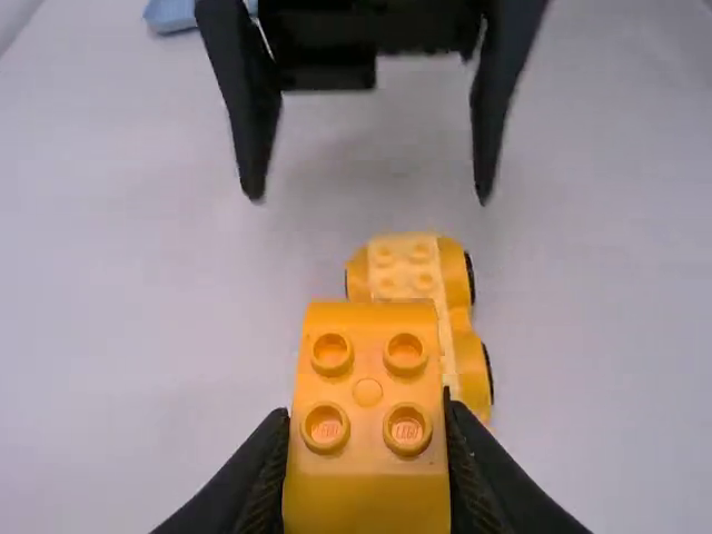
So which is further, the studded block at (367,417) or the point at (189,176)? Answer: point at (189,176)
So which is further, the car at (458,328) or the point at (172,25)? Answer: point at (172,25)
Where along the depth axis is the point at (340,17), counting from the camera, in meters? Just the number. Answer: 0.182
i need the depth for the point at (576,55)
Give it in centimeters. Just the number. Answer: 31.0
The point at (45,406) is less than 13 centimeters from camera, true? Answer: No.
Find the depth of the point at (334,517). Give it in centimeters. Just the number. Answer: 8.1
